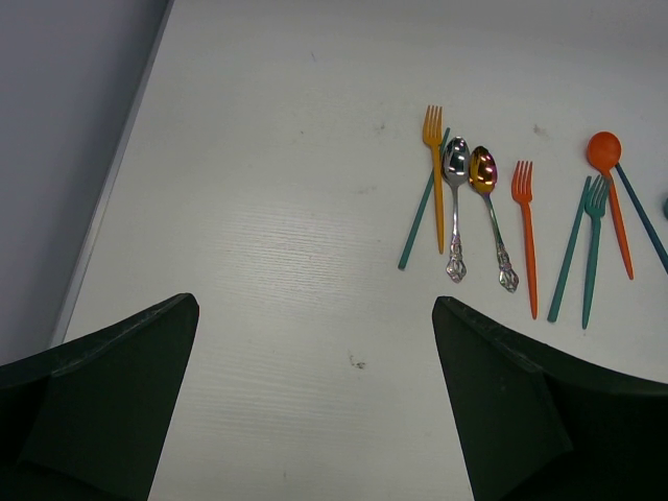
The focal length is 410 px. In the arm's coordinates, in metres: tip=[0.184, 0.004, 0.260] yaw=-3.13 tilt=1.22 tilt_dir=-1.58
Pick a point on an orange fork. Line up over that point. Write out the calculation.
Orange fork: pixel (435, 157)
Where the gripper would land: (309, 364)
Gap right in the picture ≈ 0.138 m
Gap up in the picture ≈ 0.228 m
Picture right, in the arm's axes = (cos(yaw), sin(yaw)) = (cos(-3.13), sin(-3.13)) = (-1.000, -0.012)
Picture up, in the arm's axes = (-sin(yaw), cos(yaw)) = (0.012, -1.000)
Move = gap right · picture right + gap up · picture up = 0.138 · (-1.000, -0.012) + 0.228 · (0.012, -1.000) = (-0.135, -0.230) m
Target = tip + move = (0.184, 0.004) + (-0.135, -0.230) = (0.049, -0.226) m
Length of the move = √((-0.135)² + (-0.230)²) = 0.267 m
Lined up before moving (within 0.02 m)? 0.267 ≥ 0.02, so no
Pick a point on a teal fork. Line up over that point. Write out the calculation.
Teal fork: pixel (593, 231)
Where the gripper would land: (309, 364)
Gap right in the picture ≈ 0.309 m
Gap up in the picture ≈ 0.143 m
Picture right, in the arm's axes = (cos(yaw), sin(yaw)) = (cos(-3.13), sin(-3.13)) = (-1.000, -0.012)
Picture up, in the arm's axes = (-sin(yaw), cos(yaw)) = (0.012, -1.000)
Move = gap right · picture right + gap up · picture up = 0.309 · (-1.000, -0.012) + 0.143 · (0.012, -1.000) = (-0.307, -0.147) m
Target = tip + move = (0.184, 0.004) + (-0.307, -0.147) = (-0.123, -0.143) m
Length of the move = √((-0.307)² + (-0.147)²) = 0.340 m
Lined up before moving (within 0.02 m)? 0.340 ≥ 0.02, so no
